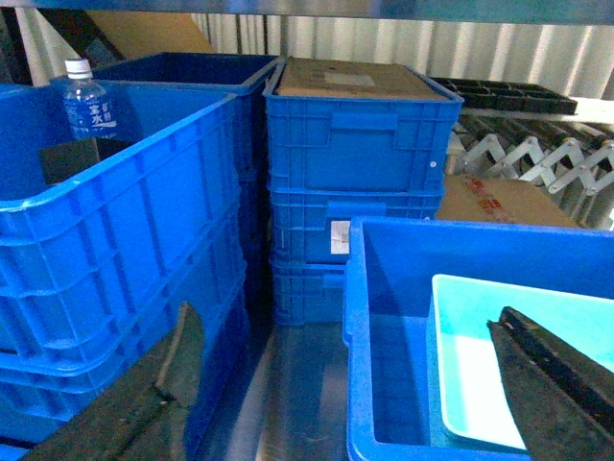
Identify whichever of the big crate located at (106, 230) and pixel (549, 186) lies farther from the camera.
Answer: pixel (549, 186)
Can you tell how far pixel (127, 43) is from the camera?
Answer: 39.4in
whether pixel (103, 403) is farther from the viewer than pixel (113, 351)
Answer: no
How far off is pixel (127, 43) from the big crate located at (106, 230)?
Answer: 35.2in
Could you estimate how far pixel (371, 75) is from the camera?
Answer: 30.8in
Pixel (219, 225) is how far from the camera?
Answer: 22.8in
